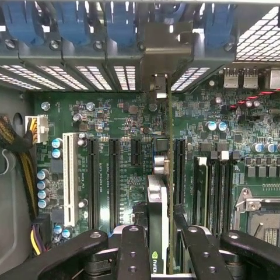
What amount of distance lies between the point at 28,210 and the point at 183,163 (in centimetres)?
15.3

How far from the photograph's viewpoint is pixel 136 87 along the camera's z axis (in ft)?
0.629

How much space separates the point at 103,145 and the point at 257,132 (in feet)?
0.489

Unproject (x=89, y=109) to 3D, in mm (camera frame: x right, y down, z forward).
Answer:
(-47, -28, 215)

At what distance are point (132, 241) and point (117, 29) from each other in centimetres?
8.9

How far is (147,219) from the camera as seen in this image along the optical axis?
0.133m

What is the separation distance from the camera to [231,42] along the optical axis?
10.6 cm

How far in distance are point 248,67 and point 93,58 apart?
0.485ft

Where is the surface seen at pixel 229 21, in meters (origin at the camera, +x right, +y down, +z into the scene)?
(0.036, -0.048, 0.092)

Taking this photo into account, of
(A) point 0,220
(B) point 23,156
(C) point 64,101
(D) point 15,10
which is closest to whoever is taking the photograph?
(D) point 15,10

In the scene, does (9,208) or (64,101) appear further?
(64,101)

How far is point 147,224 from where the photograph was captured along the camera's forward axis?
130 mm

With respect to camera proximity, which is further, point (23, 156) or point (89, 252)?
point (23, 156)

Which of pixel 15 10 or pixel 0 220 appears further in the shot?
pixel 0 220

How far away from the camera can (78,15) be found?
0.092 metres

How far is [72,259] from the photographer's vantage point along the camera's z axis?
8.6 centimetres

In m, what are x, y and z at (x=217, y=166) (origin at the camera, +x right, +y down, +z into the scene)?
(0.074, 0.025, 0.216)

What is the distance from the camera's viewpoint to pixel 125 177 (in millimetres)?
220

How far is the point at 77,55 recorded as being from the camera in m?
0.108

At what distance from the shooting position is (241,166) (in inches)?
8.71

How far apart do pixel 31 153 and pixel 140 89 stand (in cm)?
11.4

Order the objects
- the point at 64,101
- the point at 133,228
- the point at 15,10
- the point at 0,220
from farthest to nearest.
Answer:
the point at 64,101, the point at 0,220, the point at 133,228, the point at 15,10

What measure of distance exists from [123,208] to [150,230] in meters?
0.097
